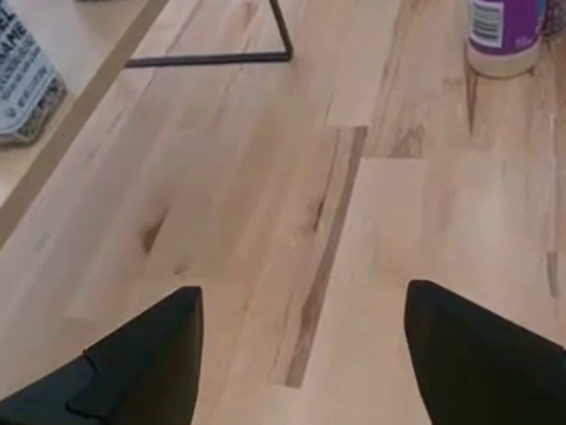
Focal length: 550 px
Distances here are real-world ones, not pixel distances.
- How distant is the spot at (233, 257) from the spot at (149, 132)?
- 6.6 inches
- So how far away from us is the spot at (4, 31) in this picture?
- 8.6 inches
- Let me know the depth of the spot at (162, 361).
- 3.0 inches
